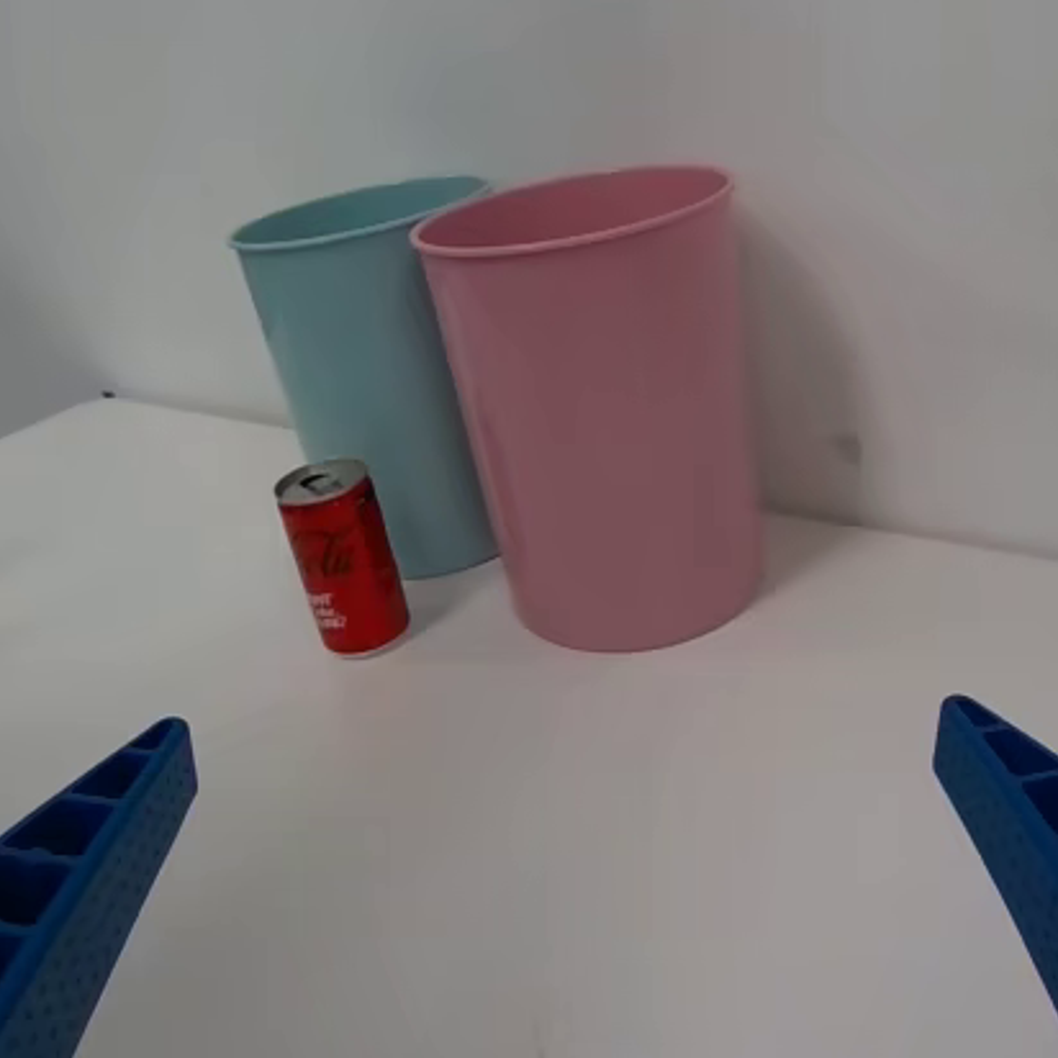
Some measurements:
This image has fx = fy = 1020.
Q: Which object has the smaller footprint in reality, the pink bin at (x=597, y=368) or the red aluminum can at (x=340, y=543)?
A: red aluminum can
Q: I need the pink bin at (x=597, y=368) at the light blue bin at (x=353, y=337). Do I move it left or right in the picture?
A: left
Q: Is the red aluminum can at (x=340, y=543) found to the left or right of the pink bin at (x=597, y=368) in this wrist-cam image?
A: left
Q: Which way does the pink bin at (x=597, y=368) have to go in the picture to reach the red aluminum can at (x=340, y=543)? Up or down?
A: down
